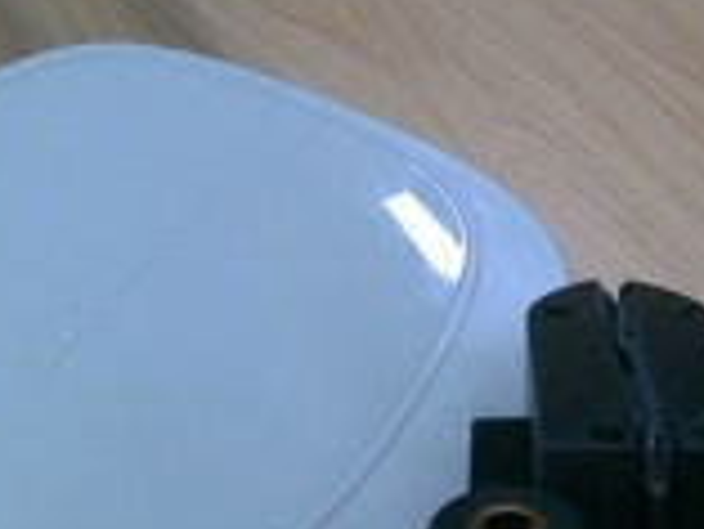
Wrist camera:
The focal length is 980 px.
How far is the spot at pixel (589, 526) from where the picture was taken, in millimetres? A rough figure will do.
77
i need the depth for the spot at pixel (405, 91)
In millimetres, please. A rough figure will do.
318
How far away does the spot at pixel (91, 199) sit from the point where this was shot, in millimetres? A rough figure will do.
138
how far the spot at pixel (594, 351) from the spot at pixel (504, 266)
In millimetres, please. A rough figure will do.
47
I want to know how far the spot at pixel (486, 284) is from the spot at pixel (91, 199). In millimetres, please. A rough figure will do.
54
